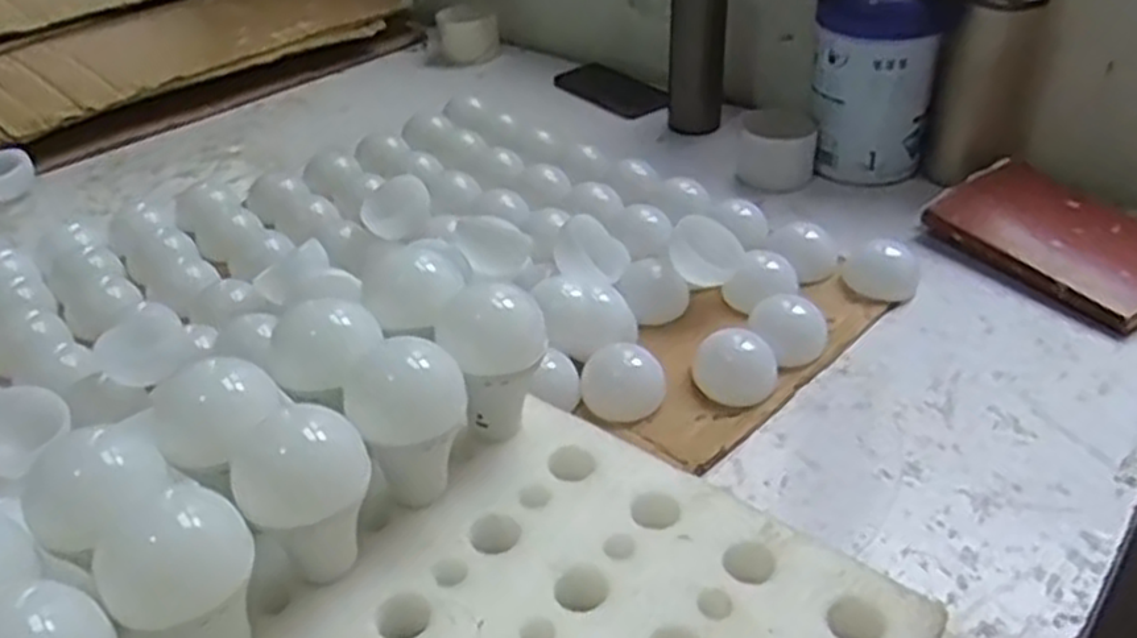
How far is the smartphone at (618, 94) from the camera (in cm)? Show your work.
Edge pixels: (565, 71), (657, 110)
True size parallel to the image plane ≈ 13.3 cm
Size in pixels = √((657 − 565)² + (110 − 71)²) = 100 px
Focal length ≈ 930 px
Distance from the camera = focal length × true size / size in pixels = 930 × 13.3 / 100 = 123.7 cm
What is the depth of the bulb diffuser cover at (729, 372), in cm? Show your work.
Edge pixels: (691, 368), (777, 367)
True size parallel to the image plane ≈ 6.7 cm
Size in pixels = √((777 − 691)² + (368 − 367)²) = 86 px
Distance from the camera = focal length × true size / size in pixels = 930 × 6.7 / 86 = 72.5 cm
